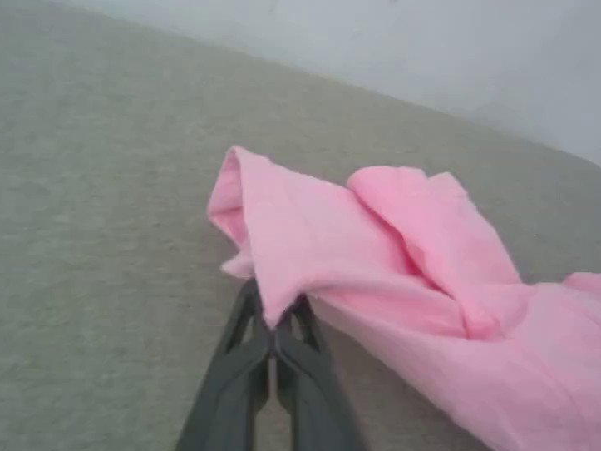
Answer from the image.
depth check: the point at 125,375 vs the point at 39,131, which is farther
I think the point at 39,131.

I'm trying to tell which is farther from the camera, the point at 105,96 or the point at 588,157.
The farther one is the point at 588,157.

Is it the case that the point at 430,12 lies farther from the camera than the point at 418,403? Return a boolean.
True

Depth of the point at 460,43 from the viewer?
Approximately 51.2 centimeters.

